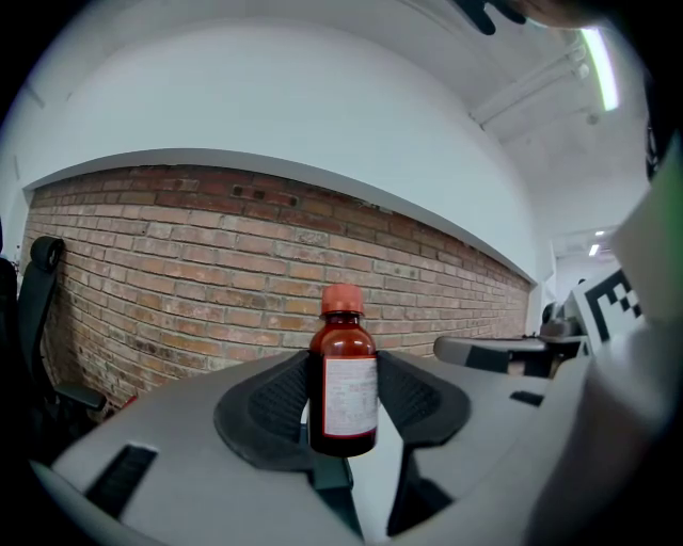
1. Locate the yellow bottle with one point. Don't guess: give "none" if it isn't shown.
none
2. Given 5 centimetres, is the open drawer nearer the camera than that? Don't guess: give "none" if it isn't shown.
none
3. Give me the range from the camera to the spot at x=332, y=305. A rough figure will do. Write numbers in words.
ten centimetres
4. Where along the depth axis is the spot at x=385, y=203, counting from the camera? A rough figure will do. Write numbers in words.
fifty-five centimetres
5. Locate the small bottle with one point. Don't guess: give "none" if it isn't shown.
x=344, y=373
